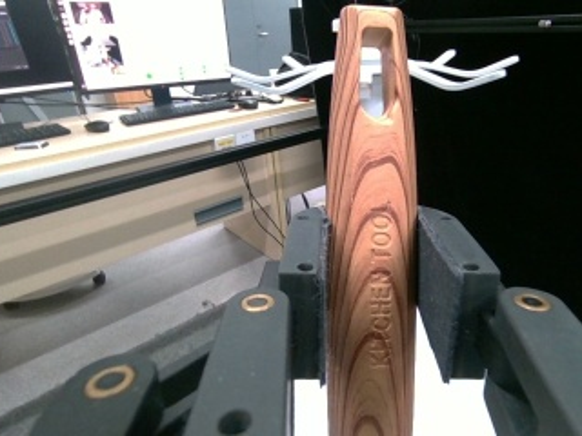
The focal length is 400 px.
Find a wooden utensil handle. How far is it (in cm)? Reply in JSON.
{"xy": [371, 128], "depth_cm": 9.9}
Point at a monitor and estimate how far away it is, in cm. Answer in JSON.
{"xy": [142, 35], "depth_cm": 162.8}
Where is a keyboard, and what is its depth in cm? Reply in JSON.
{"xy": [175, 111], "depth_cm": 167.3}
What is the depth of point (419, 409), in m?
0.472
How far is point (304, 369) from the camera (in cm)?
8.3
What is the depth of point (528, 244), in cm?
91.2
